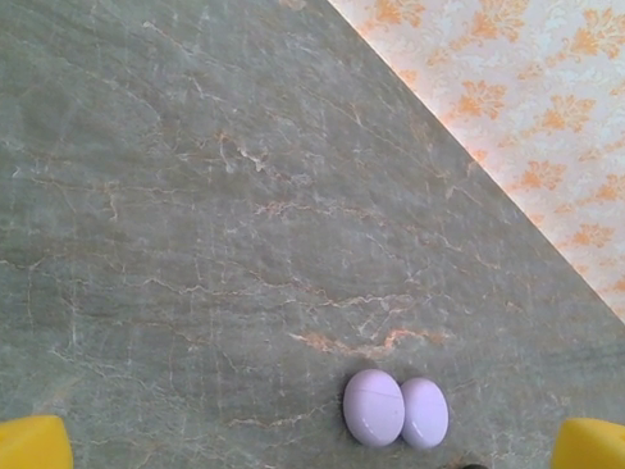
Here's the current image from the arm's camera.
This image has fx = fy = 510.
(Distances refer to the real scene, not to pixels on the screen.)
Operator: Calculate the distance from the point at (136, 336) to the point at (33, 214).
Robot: 7.5 centimeters
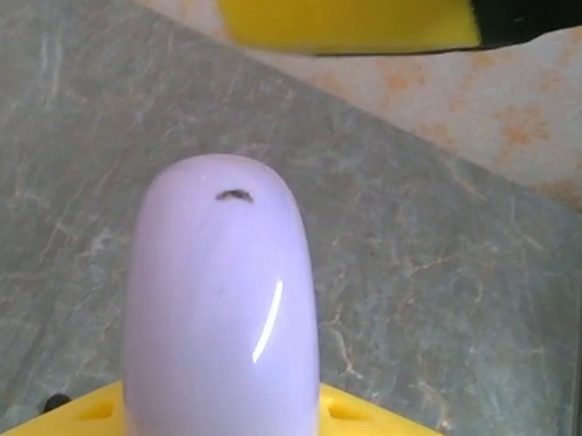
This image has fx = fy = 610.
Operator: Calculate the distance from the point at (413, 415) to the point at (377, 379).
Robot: 3.0 centimeters
